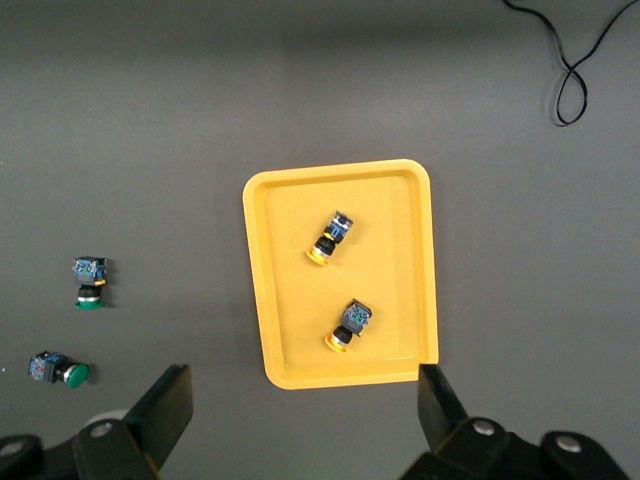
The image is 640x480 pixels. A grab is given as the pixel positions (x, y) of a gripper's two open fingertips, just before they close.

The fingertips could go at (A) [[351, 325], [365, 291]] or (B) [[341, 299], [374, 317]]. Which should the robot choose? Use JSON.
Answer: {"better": "B", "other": "finger_hits_object"}

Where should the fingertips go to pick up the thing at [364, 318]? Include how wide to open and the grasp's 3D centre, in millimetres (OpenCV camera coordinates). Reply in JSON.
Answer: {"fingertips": [[333, 313], [363, 333]], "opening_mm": 57, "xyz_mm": [40, 127, 601]}

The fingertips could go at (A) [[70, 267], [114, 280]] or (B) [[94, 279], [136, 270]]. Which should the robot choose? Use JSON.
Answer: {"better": "A", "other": "finger_hits_object"}

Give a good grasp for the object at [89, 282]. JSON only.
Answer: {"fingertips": [[75, 283], [114, 281]]}

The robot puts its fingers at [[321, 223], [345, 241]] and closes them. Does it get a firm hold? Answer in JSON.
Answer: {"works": true}

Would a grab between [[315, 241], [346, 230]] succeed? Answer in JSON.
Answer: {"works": false, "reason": "too_narrow"}

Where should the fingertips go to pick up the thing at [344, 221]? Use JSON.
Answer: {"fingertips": [[317, 226], [344, 245]]}

